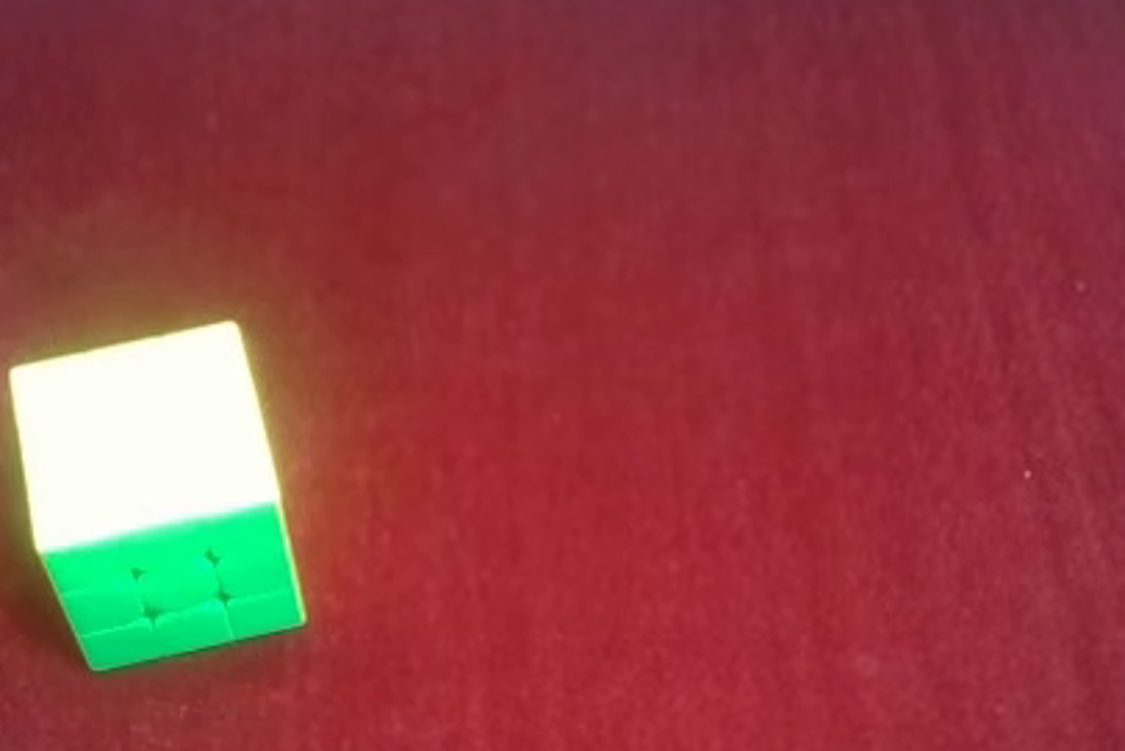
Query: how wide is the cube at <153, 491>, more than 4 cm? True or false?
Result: True
